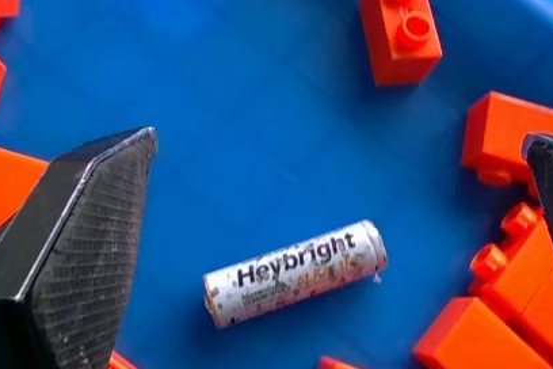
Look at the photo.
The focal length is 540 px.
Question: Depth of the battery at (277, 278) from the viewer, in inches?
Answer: 5.1 in.

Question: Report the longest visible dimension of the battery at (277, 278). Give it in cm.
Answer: Around 4.6 cm long.

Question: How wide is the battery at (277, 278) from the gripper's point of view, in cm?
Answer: 1.3 cm wide.

